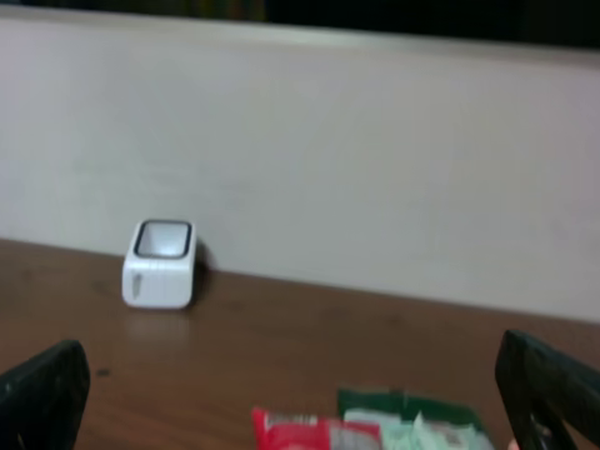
Quick one: depth of the wooden table at (301, 331), in cm? Leave out the unit.
51.7
the depth at the wall at (389, 163), in cm? Leave out the unit.
58.7
By how much does the camera's distance to the point at (86, 131) exceed its distance to the point at (153, 425), in cm? Leave out the unit.
26.3
